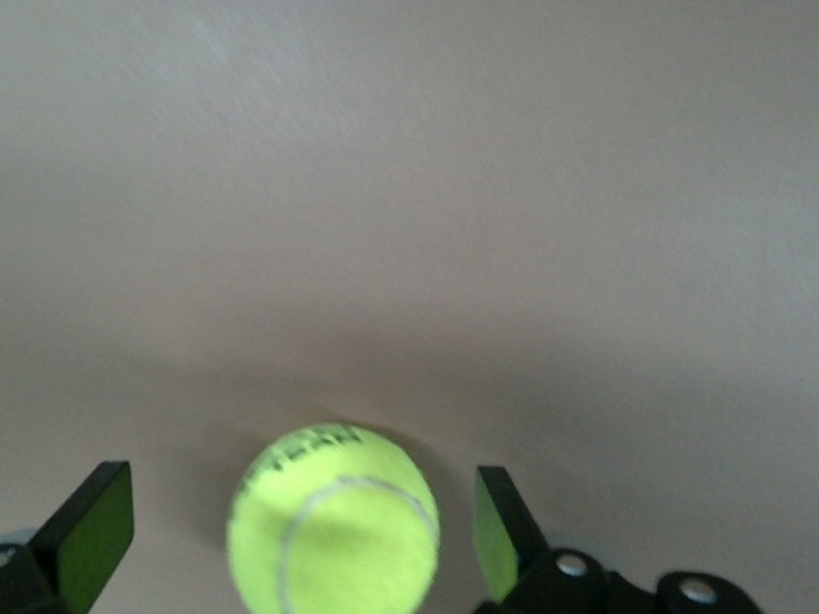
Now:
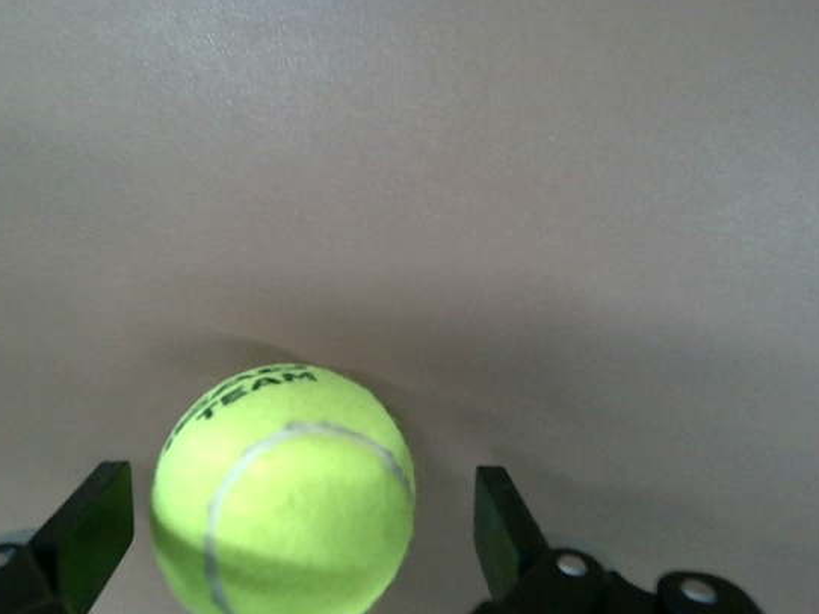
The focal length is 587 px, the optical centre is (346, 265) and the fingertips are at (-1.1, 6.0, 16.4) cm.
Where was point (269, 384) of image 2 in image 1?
[326, 445]
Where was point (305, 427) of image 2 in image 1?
[353, 480]
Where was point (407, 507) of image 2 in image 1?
[431, 544]
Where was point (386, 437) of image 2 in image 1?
[414, 488]
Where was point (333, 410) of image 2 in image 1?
[374, 466]
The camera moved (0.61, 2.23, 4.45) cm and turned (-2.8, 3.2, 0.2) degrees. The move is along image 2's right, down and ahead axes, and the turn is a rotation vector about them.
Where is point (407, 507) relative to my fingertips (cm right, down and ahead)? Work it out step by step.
In image 1: (431, 544)
Lens distortion: too large to triangulate
Depth by eye ≈ 14.8 cm
Right of the camera = (x − centre x) × depth ÷ focal length = (407 − 346) × 14.8 ÷ 587 = 1.5 cm
Down from the camera = (y − centre y) × depth ÷ focal length = (507 − 265) × 14.8 ÷ 587 = 6.1 cm
From the fingertips = (right, down, depth) − fingertips = (1.5, 6.1, 14.8) − (-1.1, 6.0, 16.4) = (2.6, 0.1, -1.6) cm
Between the fingers? maybe
